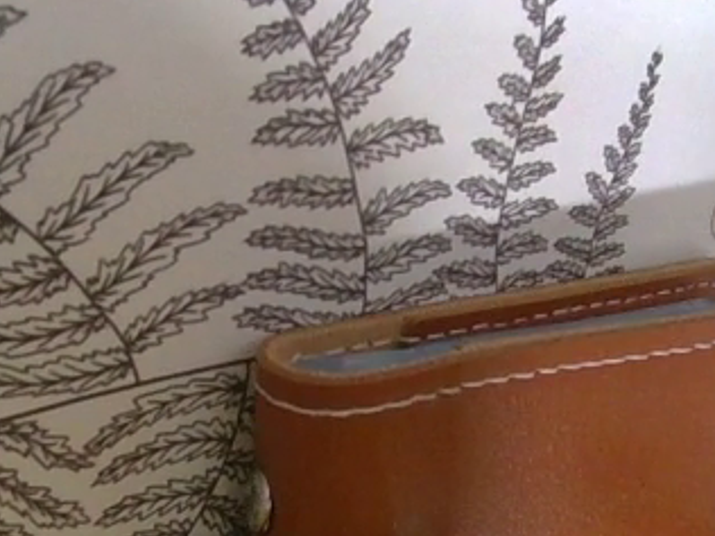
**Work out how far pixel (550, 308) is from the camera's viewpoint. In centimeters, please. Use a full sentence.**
Relative to the camera, pixel (550, 308) sits at a depth of 10.2cm.

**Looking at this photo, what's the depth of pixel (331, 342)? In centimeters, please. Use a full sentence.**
The distance from the camera to pixel (331, 342) is 8.7cm.

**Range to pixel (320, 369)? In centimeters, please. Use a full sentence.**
The distance from the camera to pixel (320, 369) is 8.0cm.

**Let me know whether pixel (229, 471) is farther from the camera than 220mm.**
no

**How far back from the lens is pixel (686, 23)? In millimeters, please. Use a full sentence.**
In camera coordinates, pixel (686, 23) has a depth of 108mm.

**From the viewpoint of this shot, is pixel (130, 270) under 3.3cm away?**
no

